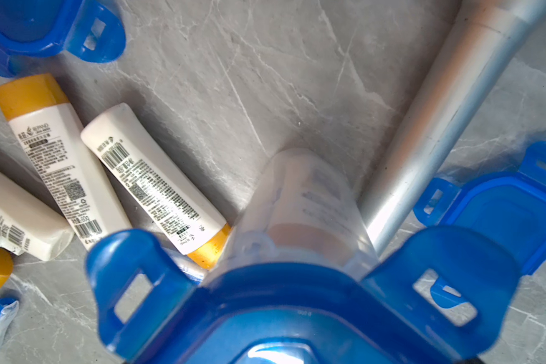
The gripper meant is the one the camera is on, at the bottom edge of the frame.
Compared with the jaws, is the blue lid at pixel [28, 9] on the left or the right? left
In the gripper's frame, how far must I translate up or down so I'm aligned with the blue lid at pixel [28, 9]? up by 0.106 metres
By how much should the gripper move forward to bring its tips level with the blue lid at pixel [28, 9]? 0.129 metres
